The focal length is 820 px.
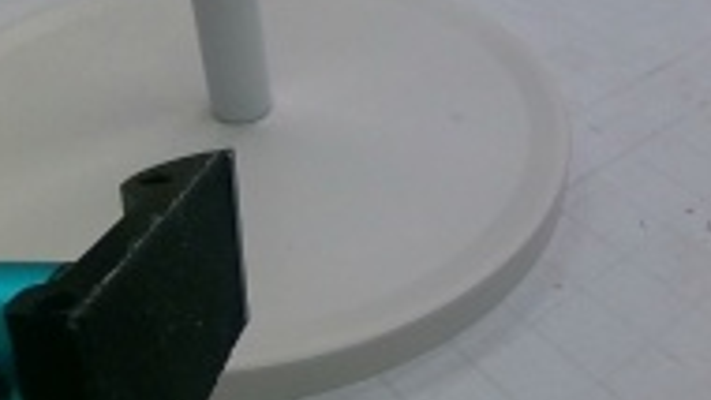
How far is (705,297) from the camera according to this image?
0.210 meters

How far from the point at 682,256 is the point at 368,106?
0.355 feet

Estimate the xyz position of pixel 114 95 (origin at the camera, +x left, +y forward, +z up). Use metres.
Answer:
(0.076, 0.271, 0.034)

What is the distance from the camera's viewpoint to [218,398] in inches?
7.35

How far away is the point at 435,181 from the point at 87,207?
0.311 feet

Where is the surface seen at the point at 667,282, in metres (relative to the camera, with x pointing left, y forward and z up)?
(-0.085, 0.214, -0.023)

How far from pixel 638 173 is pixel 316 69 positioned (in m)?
0.114

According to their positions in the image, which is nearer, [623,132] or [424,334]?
[424,334]

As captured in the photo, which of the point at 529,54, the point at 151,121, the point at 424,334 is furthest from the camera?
the point at 529,54

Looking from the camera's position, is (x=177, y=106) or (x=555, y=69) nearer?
(x=177, y=106)

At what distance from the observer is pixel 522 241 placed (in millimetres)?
215

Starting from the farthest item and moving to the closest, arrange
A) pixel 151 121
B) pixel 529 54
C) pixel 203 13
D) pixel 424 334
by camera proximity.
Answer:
1. pixel 529 54
2. pixel 151 121
3. pixel 203 13
4. pixel 424 334

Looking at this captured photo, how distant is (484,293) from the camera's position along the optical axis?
20.7 centimetres

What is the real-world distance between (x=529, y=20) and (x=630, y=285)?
0.151m

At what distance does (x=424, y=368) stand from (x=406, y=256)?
0.030m

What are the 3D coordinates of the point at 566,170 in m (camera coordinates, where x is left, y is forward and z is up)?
(-0.063, 0.237, 0.009)

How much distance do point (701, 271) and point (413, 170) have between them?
0.086 m

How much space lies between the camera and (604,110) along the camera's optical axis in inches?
10.90

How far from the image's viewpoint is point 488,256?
210mm

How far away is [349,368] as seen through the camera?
0.629ft

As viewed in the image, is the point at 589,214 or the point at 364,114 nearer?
the point at 589,214

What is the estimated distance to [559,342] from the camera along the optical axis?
200 millimetres

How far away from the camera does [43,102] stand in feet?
0.878
